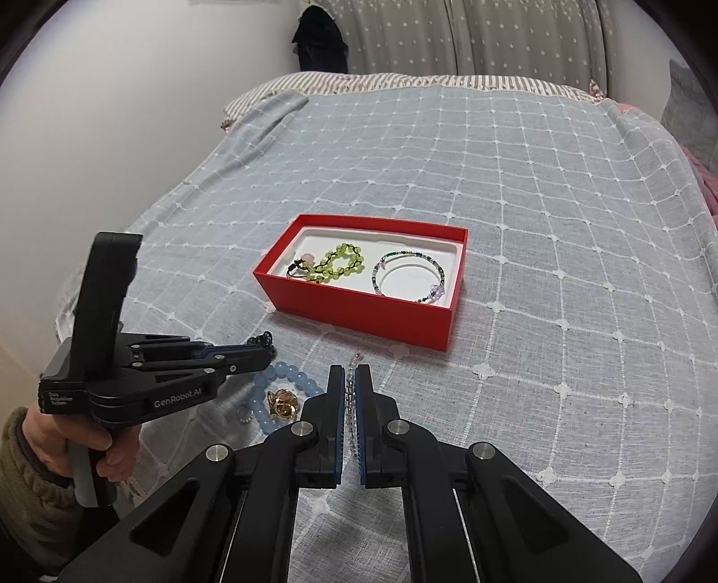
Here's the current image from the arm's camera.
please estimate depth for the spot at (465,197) 363 millimeters.
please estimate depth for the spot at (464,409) 178 millimeters.
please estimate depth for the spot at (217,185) 625 millimeters.
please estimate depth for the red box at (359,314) 223 millimeters.
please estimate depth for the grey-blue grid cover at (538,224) 299 millimeters.
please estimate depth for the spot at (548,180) 381 millimeters.
